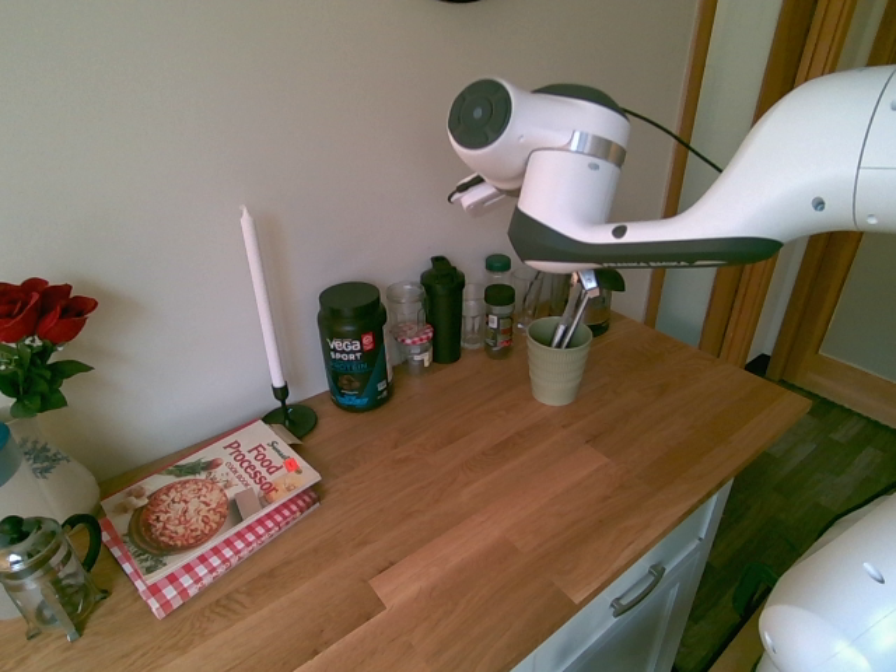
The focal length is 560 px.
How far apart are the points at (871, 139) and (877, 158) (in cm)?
1.3
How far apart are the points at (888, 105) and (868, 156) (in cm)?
3.1
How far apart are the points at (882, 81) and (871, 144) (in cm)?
4.6
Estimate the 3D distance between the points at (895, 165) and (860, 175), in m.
0.02
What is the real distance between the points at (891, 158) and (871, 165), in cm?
1.0
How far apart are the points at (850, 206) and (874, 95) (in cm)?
6.9
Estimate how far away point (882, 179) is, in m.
0.35
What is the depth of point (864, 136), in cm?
35.6
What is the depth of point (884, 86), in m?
0.36
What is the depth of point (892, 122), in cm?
34.6
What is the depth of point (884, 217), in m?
0.37
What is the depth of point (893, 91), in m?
0.35
